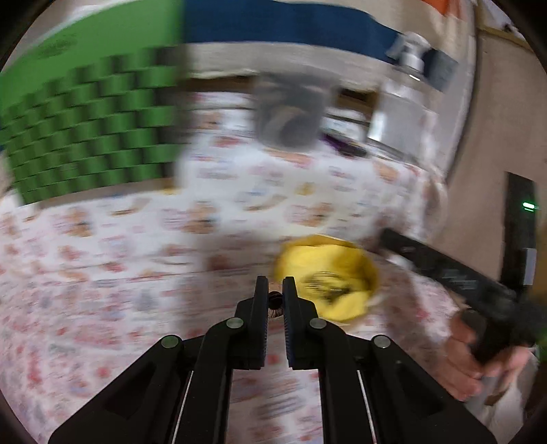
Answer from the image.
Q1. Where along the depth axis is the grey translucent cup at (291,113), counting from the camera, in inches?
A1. approx. 6.9 in

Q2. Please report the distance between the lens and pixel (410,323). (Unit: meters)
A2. approx. 0.214 m

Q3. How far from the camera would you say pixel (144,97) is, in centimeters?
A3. approx. 9.0 cm

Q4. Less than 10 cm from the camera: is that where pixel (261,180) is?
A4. no

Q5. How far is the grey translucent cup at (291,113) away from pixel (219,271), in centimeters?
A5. approx. 19.2 cm

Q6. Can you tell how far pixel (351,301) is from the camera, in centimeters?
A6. approx. 18.6 cm

